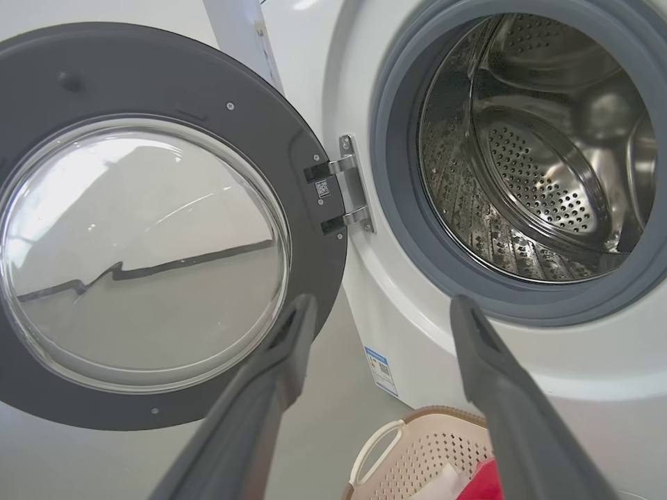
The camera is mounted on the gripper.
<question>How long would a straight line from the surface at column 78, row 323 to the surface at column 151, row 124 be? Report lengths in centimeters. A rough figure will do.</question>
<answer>21 cm</answer>
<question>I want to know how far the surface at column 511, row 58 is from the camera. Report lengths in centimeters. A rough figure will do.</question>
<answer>49 cm</answer>
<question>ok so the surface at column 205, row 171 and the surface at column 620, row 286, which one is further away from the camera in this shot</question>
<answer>the surface at column 205, row 171</answer>
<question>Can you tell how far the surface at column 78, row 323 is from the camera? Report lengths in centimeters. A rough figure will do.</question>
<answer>36 cm</answer>
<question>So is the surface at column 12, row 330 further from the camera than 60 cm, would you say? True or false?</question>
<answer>false</answer>
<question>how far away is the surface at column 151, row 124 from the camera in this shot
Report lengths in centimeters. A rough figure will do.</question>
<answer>34 cm</answer>
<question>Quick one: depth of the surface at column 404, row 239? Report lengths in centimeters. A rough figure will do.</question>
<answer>43 cm</answer>
